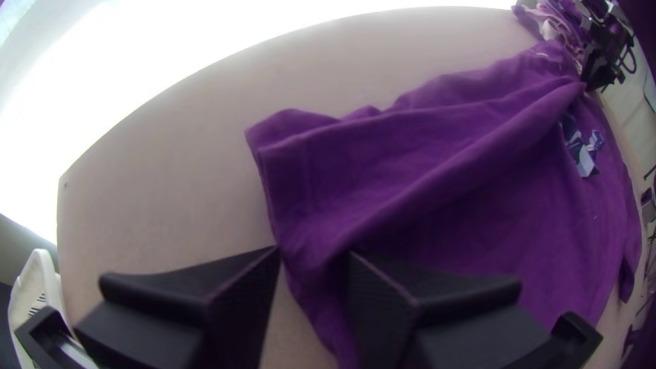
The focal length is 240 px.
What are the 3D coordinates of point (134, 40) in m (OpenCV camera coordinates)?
(-0.272, -0.213, 0.212)

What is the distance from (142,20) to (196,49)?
0.354ft

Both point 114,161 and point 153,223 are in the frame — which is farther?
point 114,161

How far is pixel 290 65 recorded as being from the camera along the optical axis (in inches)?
8.33

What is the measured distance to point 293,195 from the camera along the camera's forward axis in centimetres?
12.8

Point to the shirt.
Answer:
[424,157]

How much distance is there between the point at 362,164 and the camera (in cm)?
14.1

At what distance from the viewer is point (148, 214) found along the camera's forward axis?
14.5 centimetres

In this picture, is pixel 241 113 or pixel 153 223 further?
pixel 241 113

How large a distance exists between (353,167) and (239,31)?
0.268 m

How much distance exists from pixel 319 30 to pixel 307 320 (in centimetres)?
28.8

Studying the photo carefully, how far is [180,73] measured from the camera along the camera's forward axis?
224 mm

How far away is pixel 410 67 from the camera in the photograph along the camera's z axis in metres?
0.215

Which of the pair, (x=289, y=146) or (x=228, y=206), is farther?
(x=228, y=206)

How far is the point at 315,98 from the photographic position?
0.627 feet

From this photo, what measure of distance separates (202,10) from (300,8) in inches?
5.74

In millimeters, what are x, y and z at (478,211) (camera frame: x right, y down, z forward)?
(114, 19, 155)

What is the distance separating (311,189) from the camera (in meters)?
0.130
